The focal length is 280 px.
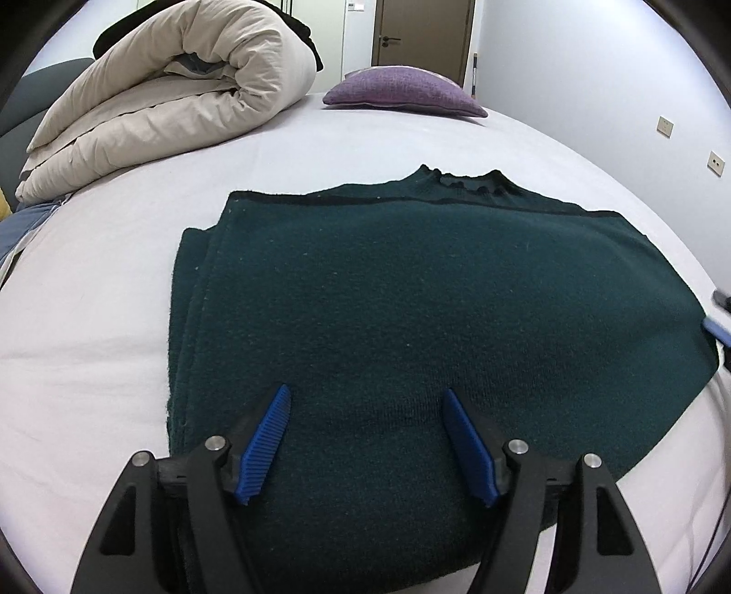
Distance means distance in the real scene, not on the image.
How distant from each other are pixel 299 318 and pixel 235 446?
66 millimetres

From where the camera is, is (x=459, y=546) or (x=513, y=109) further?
(x=513, y=109)

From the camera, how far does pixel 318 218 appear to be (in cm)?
17.8

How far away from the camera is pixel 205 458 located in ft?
0.201

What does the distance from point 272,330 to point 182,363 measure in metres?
0.045

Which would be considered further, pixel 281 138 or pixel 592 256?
pixel 281 138

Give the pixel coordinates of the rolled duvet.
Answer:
(174,102)

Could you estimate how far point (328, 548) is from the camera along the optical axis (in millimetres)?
71

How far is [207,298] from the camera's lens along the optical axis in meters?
0.126

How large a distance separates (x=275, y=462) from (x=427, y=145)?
0.429 m

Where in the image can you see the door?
(422, 32)

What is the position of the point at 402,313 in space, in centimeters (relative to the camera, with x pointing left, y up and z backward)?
(-1.7, 0.2, -12.6)

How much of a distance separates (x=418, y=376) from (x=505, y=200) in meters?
0.221

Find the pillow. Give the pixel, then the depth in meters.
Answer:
[401, 91], 0.520 meters

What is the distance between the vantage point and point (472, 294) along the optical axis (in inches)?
5.32

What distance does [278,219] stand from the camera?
0.577ft

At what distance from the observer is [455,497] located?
80 mm

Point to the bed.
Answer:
(114, 298)

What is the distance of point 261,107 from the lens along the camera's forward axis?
1.134 feet

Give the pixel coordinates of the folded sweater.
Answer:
(435,298)

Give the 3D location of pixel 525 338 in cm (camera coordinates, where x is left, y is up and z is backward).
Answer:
(-7.7, -1.0, -12.0)

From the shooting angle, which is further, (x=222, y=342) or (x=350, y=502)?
(x=222, y=342)
